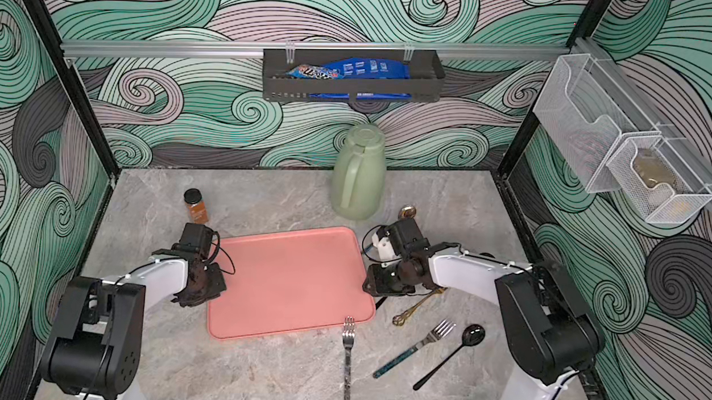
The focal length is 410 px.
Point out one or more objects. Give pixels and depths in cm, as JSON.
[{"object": "blue snack bag", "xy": [349, 68], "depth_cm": 94.3}, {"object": "green thermos jug", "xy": [359, 170], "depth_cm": 94.9}, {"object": "orange spice jar black lid", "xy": [193, 196], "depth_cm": 104.0}]
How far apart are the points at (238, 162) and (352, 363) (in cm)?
66.9
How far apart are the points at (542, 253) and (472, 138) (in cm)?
36.8
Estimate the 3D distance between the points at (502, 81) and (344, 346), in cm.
77.1
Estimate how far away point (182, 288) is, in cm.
68.5
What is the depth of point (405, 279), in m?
0.822
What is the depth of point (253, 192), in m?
1.192
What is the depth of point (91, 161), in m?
1.168
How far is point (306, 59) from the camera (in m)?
0.973
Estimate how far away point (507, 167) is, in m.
1.242
